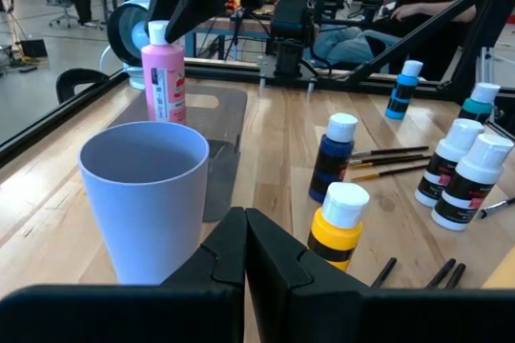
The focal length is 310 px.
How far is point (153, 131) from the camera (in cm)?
21.5
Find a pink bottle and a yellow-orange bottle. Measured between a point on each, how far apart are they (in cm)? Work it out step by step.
Pink bottle: at (161, 53), depth ~ 34.8 cm
Yellow-orange bottle: at (337, 227), depth ~ 20.8 cm
Difference in the image plane ~ 22.4 cm
Depth difference = 34.8 - 20.8 = 14.0 cm
Distance = sqrt(difference in the image plane**2 + depth difference**2) = sqrt(22.4**2 + 14.0**2) = 26.4 cm
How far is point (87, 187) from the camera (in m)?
0.17
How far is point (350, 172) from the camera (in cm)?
41.2
